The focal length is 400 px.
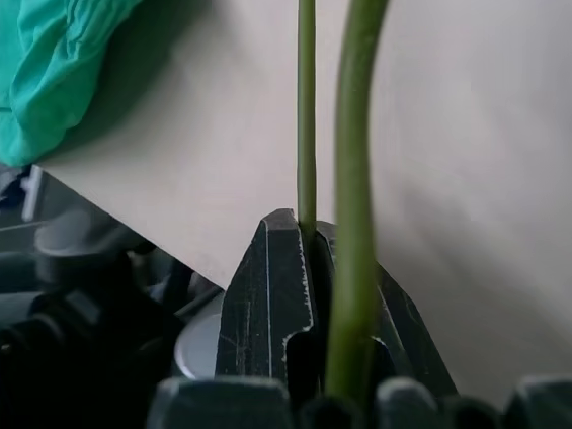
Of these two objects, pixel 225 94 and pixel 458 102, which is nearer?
pixel 458 102

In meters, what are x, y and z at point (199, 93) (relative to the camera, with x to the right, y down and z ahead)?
(-0.036, -0.051, 0.166)

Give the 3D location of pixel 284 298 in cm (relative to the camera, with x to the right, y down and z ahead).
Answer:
(0.0, 1.3, 6.3)

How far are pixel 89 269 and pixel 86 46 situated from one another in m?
0.298

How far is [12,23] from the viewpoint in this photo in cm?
22.7

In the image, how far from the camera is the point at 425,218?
0.365 feet

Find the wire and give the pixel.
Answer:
[307,94]

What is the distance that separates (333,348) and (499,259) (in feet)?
0.205

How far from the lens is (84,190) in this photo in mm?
216

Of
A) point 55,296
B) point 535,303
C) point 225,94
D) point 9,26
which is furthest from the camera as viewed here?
point 55,296

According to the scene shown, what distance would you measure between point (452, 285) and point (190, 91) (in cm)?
12.6

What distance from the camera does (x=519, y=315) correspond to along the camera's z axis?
0.323ft

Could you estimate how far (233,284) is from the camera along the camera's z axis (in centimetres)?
7.1

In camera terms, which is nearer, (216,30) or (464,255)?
(464,255)

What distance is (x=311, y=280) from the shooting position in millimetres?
66

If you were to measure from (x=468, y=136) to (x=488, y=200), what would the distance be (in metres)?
0.018

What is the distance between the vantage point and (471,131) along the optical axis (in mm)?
107

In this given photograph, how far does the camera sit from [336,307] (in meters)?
0.064
